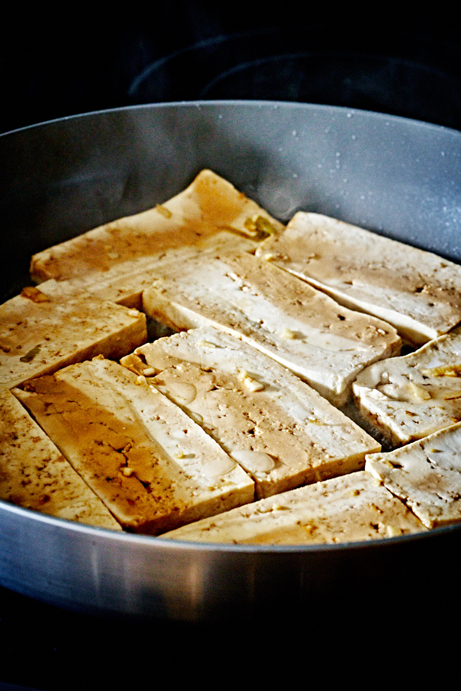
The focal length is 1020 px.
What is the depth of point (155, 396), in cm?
40.2
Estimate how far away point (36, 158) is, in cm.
49.4
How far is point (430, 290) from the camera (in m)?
0.47
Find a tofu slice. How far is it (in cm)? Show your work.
Position in the image: (311, 516)
Endpoints: (164, 535), (406, 508)
Apparent size = √((406 − 164)² + (535 − 508)²) = 244 px
True size ≈ 8.5 cm
Distance = focal length × true size / apparent size = 1020 × 8.5 / 244 = 35.5 cm
